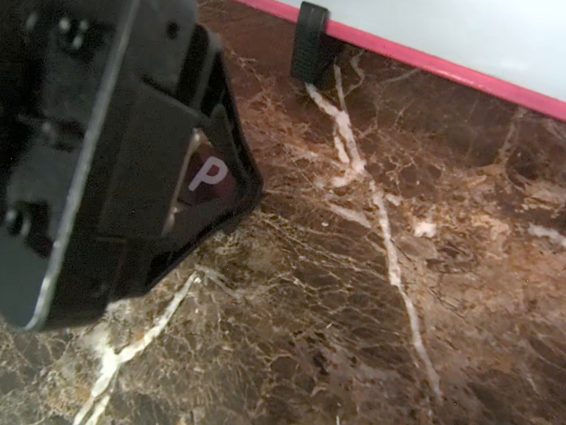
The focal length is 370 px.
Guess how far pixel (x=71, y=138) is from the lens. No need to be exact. Somewhere near 7cm.
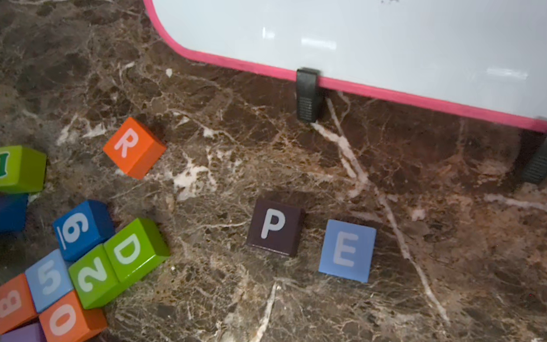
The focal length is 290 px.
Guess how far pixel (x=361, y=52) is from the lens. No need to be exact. Somewhere near 17cm.
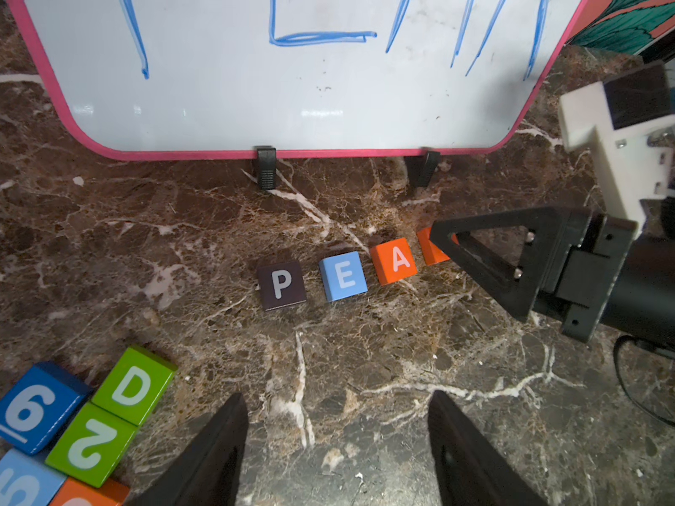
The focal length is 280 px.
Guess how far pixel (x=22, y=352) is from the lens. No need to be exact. Somewhere near 16cm.
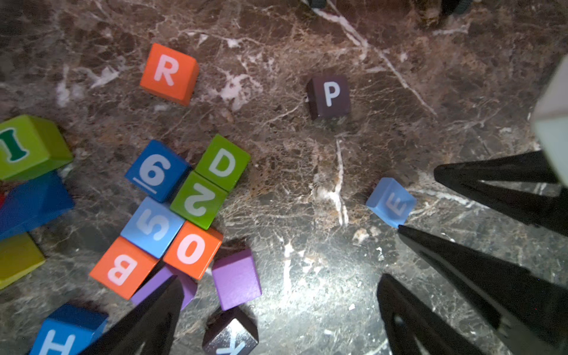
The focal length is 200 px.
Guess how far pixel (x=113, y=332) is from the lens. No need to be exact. Somewhere near 6cm.
